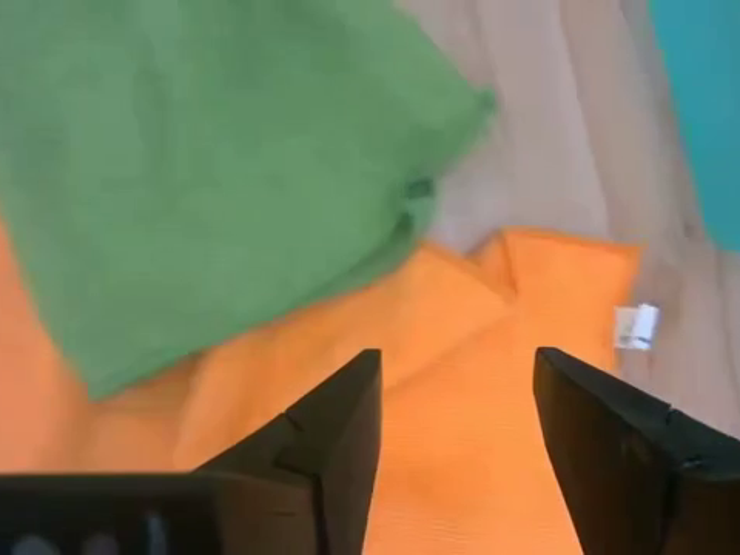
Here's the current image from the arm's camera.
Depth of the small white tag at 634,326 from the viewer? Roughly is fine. 24cm
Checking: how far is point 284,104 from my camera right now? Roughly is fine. 23cm
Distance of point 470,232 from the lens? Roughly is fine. 24cm
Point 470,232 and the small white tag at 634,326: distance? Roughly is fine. 10cm
